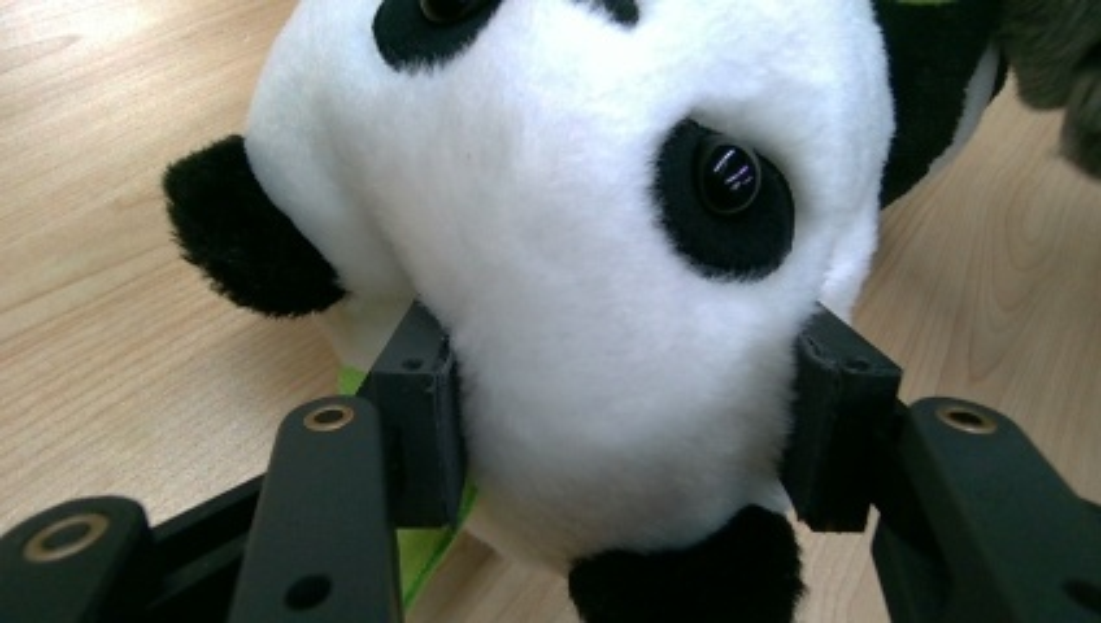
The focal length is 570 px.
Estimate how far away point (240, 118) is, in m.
0.17
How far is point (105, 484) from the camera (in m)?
0.12
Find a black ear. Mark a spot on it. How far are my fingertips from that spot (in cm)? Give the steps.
Where the fingertips would meet: pixel (600, 322), depth: about 11.2 cm
Black ear: pixel (247, 247), depth: about 10.4 cm
Forward = object depth - fingertip depth = 10.4 - 11.2 = -0.8 cm
Right of the fingertips: about -6.6 cm
Down from the fingertips: about -1.4 cm
Distance = sqrt(forward^2 + right^2 + down^2) = sqrt((-0.8)^2 + (-6.6)^2 + (-1.4)^2) = 6.8 cm
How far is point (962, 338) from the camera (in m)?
0.22
